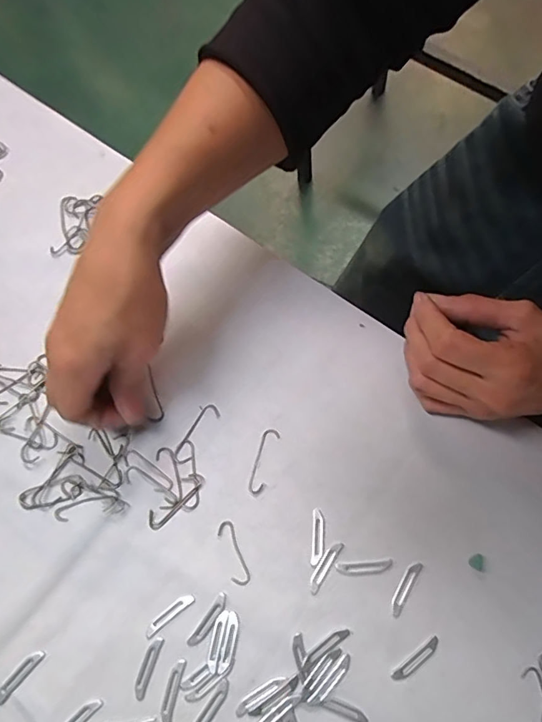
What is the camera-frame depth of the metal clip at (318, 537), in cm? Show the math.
Edges: (318, 509), (315, 566)
Actual size across the view: about 3.6 cm
Size in pixels = sqrt((318 - 315)^2 + (566 - 509)^2) = 57 px
Focal length: about 480 px
Depth = focal length * actual size / size in pixels = 480 * 3.6 / 57 = 30.3 cm
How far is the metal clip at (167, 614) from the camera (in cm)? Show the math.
Edges: (146, 635), (193, 596)
Actual size across the view: about 3.7 cm
Size in pixels = sqrt((193 - 146)^2 + (635 - 596)^2) = 61 px
Depth = focal length * actual size / size in pixels = 480 * 3.7 / 61 = 29.1 cm
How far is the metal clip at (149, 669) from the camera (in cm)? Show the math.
Edges: (158, 637), (136, 699)
Actual size across the view: about 3.9 cm
Size in pixels = sqrt((158 - 136)^2 + (699 - 637)^2) = 66 px
Depth = focal length * actual size / size in pixels = 480 * 3.9 / 66 = 28.4 cm
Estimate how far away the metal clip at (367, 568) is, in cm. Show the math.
Edges: (335, 569), (392, 565)
Actual size across the view: about 3.5 cm
Size in pixels = sqrt((392 - 335)^2 + (569 - 565)^2) = 57 px
Depth = focal length * actual size / size in pixels = 480 * 3.5 / 57 = 29.5 cm
